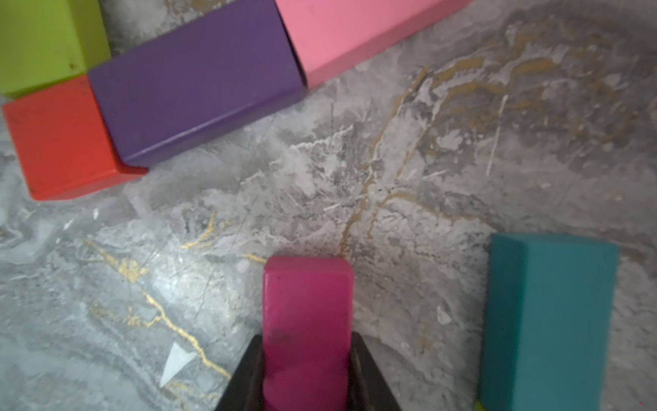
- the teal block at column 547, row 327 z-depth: 8 centimetres
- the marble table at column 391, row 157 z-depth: 9 centimetres
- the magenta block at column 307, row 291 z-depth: 8 centimetres
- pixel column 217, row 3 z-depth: 9 centimetres
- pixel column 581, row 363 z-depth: 9 centimetres
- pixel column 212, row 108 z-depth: 7 centimetres
